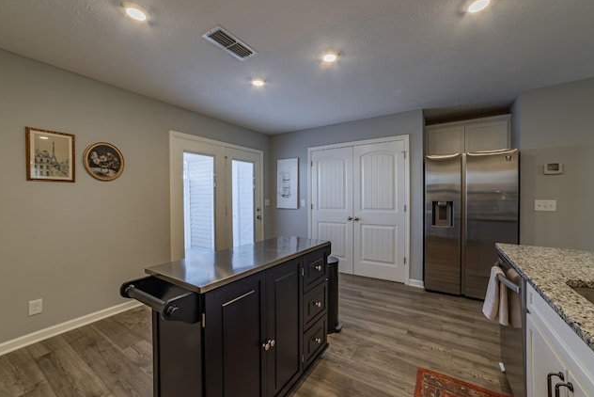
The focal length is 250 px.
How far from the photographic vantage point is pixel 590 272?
1.22 m

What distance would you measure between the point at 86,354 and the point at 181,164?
2140mm

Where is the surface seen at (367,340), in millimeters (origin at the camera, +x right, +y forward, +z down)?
(637, 2212, 1269)

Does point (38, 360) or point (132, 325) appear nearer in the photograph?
point (38, 360)

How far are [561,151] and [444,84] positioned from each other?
1.54 metres

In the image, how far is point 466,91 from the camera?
2.86 meters

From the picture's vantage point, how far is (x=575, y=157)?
2699 mm

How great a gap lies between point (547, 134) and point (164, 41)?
13.1 ft

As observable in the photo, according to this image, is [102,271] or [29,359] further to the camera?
[102,271]

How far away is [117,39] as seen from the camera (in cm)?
185

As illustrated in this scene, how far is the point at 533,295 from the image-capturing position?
1.16m

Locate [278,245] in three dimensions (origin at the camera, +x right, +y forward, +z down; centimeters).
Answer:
(-14, 192, 36)

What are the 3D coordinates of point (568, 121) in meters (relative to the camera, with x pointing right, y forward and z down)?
(2.98, 2.73, -0.84)

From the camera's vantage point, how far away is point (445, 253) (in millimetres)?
3208

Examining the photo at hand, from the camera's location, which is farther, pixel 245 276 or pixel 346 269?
pixel 346 269

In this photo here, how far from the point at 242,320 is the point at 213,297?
0.82 feet

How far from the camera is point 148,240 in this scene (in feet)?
9.65

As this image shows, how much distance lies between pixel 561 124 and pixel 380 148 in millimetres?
1951

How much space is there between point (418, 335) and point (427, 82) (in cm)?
253

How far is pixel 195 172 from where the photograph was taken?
11.4 feet

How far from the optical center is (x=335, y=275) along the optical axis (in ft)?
7.53

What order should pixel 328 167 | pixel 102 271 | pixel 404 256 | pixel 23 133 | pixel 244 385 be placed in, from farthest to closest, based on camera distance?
pixel 328 167 → pixel 404 256 → pixel 102 271 → pixel 23 133 → pixel 244 385

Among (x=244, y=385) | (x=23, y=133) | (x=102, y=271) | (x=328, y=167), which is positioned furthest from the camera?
(x=328, y=167)
